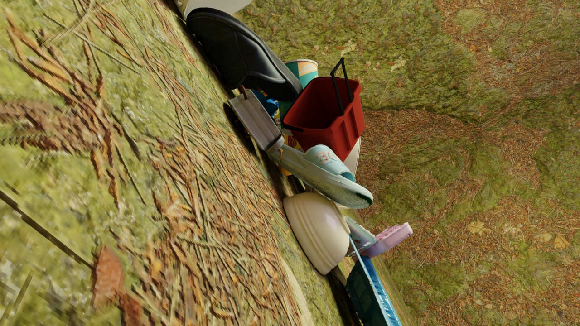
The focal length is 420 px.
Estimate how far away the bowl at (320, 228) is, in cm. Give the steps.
Edges: (297, 193), (336, 265)
True size across the line of sight ≈ 14.4 cm
Size in pixels = sqrt((336 - 297)^2 + (265 - 193)^2) = 82 px
Distance from the camera = focal length * true size / size in pixels = 420 * 14.4 / 82 = 73.8 cm
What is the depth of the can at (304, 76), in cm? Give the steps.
Edges: (302, 58), (291, 135)
True size across the line of sight ≈ 17.3 cm
Size in pixels = sqrt((302 - 291)^2 + (135 - 58)^2) = 78 px
Distance from the camera = focal length * true size / size in pixels = 420 * 17.3 / 78 = 93.2 cm
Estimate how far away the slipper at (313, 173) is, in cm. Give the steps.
Edges: (276, 151), (369, 206)
True size across the line of sight ≈ 19.5 cm
Size in pixels = sqrt((369 - 276)^2 + (206 - 151)^2) = 108 px
Distance from the camera = focal length * true size / size in pixels = 420 * 19.5 / 108 = 75.8 cm
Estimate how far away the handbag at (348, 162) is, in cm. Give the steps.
Edges: (306, 190), (361, 140)
True size across the line of sight ≈ 17.4 cm
Size in pixels = sqrt((361 - 306)^2 + (190 - 140)^2) = 74 px
Distance from the camera = focal length * true size / size in pixels = 420 * 17.4 / 74 = 98.8 cm
